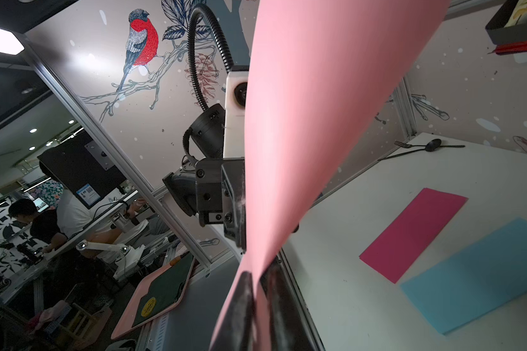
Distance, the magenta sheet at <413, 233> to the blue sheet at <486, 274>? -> ~0.150 meters.
